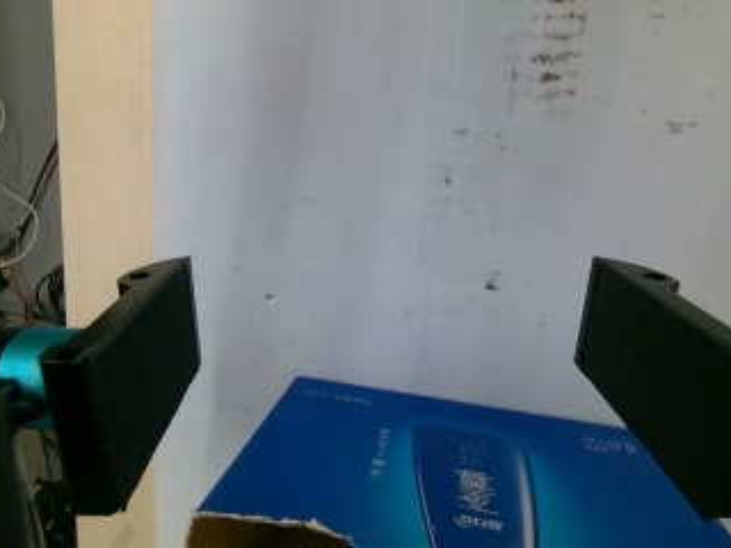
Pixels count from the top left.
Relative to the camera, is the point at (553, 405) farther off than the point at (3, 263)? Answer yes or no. No
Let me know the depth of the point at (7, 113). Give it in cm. 103 centimeters
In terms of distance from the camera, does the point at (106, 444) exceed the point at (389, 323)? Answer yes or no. No
